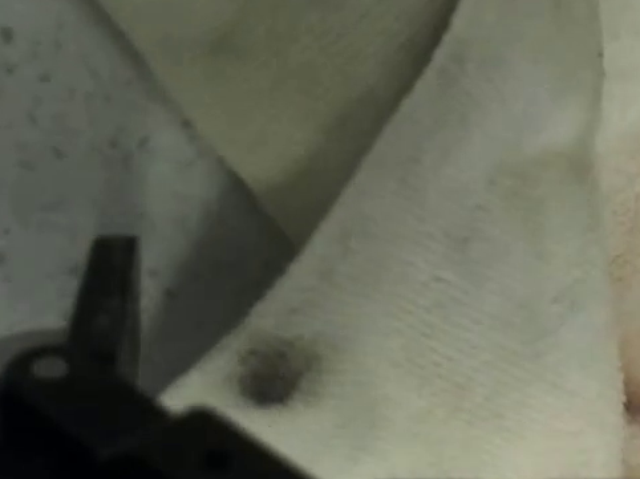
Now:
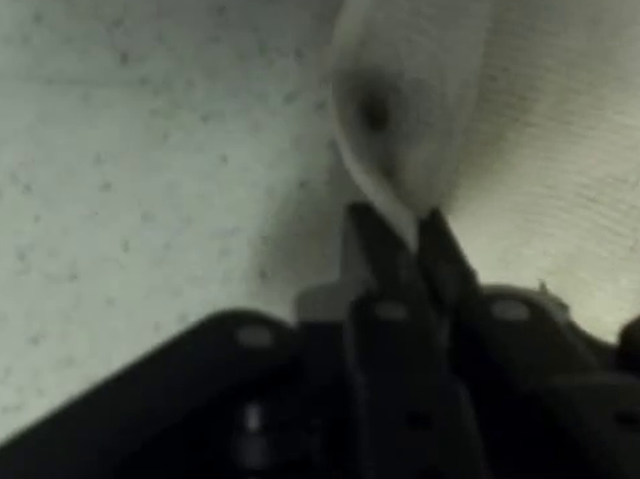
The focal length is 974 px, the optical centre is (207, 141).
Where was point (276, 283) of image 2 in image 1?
out of view
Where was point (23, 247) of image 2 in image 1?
out of view
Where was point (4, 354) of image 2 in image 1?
out of view
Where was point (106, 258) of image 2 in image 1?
out of view
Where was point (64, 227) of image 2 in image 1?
out of view
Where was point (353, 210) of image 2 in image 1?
on the gripper
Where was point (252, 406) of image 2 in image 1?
on the gripper
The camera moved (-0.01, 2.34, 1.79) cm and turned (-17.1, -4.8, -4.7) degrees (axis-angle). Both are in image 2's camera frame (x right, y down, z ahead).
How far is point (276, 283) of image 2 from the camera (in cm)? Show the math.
Same point in image 1: out of view, so can't triangulate
Depth ~ 20.4 cm
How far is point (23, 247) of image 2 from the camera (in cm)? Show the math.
Same point in image 1: out of view, so can't triangulate
Depth ~ 17.8 cm
